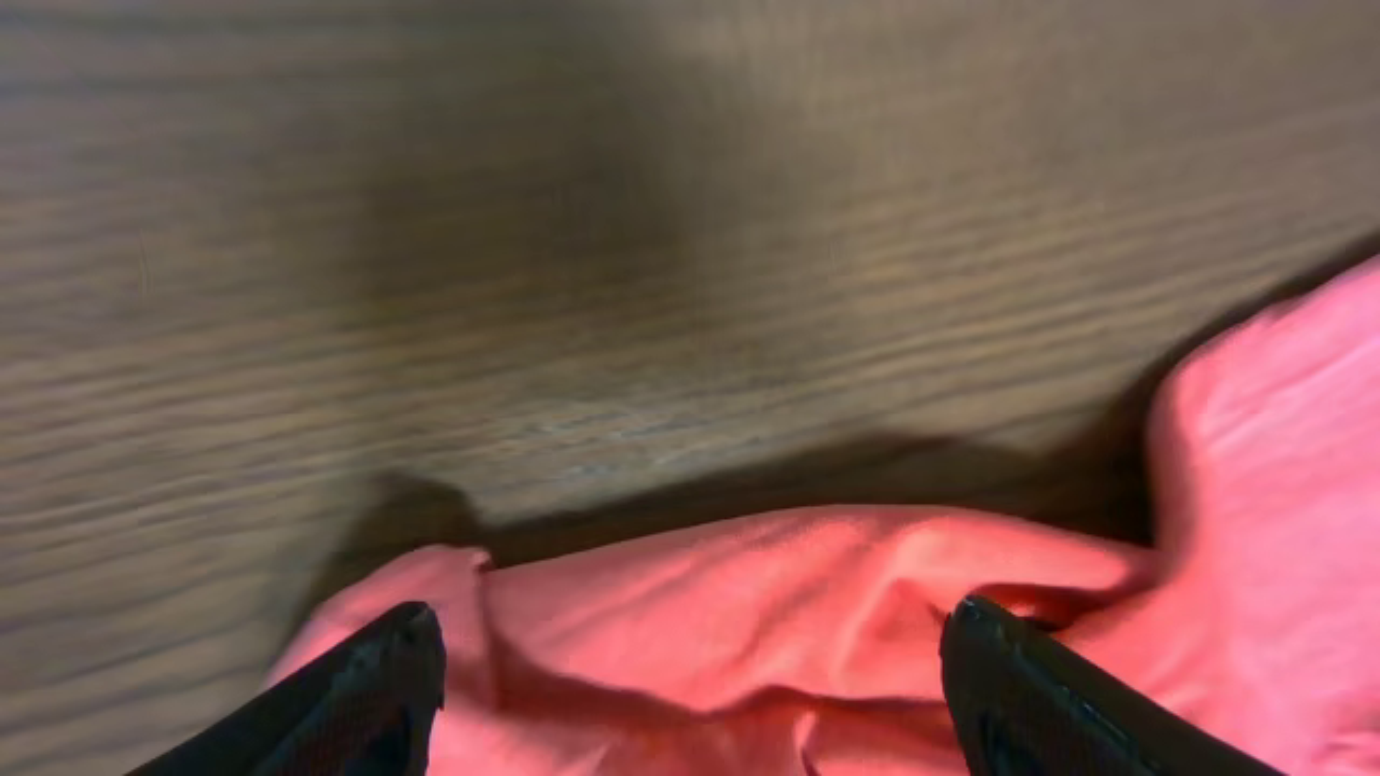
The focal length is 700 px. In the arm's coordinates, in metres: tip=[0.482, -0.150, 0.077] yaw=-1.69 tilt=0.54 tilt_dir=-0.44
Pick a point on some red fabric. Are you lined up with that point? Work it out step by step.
Red fabric: pixel (712, 647)
Where the gripper would land: (633, 546)
Error right in the image ≈ 0.020 m
Error up in the image ≈ -0.025 m
Image right, in the arm's axes = (cos(yaw), sin(yaw)) = (cos(-1.69), sin(-1.69)) = (-0.119, -0.993)
Image up, in the arm's axes = (-sin(yaw), cos(yaw)) = (0.993, -0.119)
Move = error right * image right + error up * image up = 0.020 * (-0.119, -0.993) + (-0.025) * (0.993, -0.119) = (-0.027, -0.017) m
New position = tip + move = (0.482, -0.150) + (-0.027, -0.017) = (0.455, -0.167) m
Distance to move = sqrt((-0.027)^2 + (-0.017)^2) = 0.032 m
Lined up (within 0.02 m)? 0.032 >= 0.02, so no
